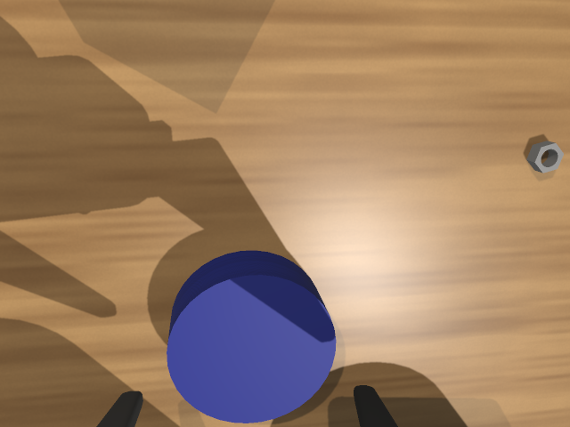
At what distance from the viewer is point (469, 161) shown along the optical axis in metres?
0.18

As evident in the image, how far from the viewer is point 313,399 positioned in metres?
0.20

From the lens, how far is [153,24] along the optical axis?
5.82 inches

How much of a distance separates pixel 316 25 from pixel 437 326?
0.398 ft

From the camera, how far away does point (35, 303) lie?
168 millimetres

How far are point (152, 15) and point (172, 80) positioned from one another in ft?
0.06

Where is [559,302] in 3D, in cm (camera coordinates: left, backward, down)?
(-11.0, -20.1, 3.6)

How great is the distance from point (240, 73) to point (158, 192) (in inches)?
1.83

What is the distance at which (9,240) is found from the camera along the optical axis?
16.0 cm

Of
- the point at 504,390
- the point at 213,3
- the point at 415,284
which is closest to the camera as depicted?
the point at 213,3

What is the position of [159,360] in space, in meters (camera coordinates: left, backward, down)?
(0.045, -0.181, 0.053)

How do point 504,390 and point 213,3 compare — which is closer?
point 213,3

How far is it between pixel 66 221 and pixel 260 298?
0.07m

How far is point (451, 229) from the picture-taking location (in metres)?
0.18

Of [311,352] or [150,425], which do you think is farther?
[150,425]

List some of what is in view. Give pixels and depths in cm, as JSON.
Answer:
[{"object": "nut", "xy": [550, 160], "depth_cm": 17.9}, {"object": "cylinder", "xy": [249, 338], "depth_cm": 16.0}]

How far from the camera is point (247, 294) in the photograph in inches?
6.13

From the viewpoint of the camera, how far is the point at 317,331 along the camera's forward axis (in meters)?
0.16
